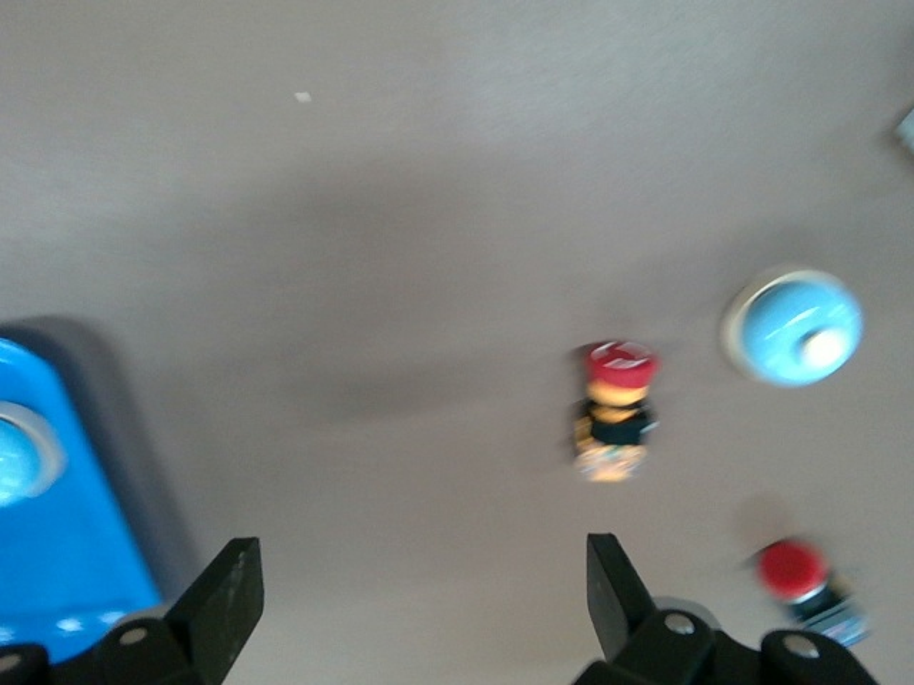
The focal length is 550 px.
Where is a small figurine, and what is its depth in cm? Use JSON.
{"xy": [614, 424], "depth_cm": 31.5}
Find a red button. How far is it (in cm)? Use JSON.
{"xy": [791, 567], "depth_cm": 35.7}
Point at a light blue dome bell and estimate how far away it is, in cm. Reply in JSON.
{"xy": [794, 324], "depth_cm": 28.4}
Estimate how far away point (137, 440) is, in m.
0.353
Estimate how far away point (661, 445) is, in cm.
34.9
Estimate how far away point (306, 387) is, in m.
0.338
